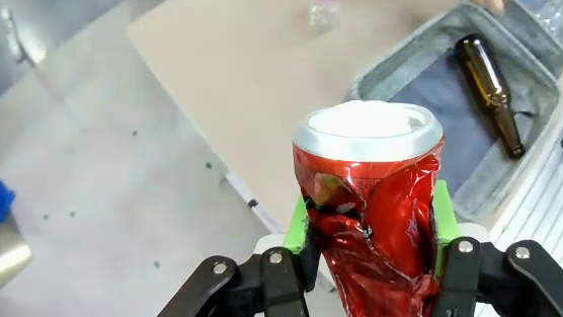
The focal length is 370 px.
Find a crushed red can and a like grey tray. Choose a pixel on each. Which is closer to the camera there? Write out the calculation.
Crushed red can: at (367, 155), depth: about 10.5 cm
Like grey tray: at (477, 169), depth: about 47.5 cm
Comparison: 10.5 < 47.5
Closer to the camera: crushed red can
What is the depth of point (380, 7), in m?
0.604
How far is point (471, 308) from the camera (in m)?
0.071
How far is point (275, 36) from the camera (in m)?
0.555
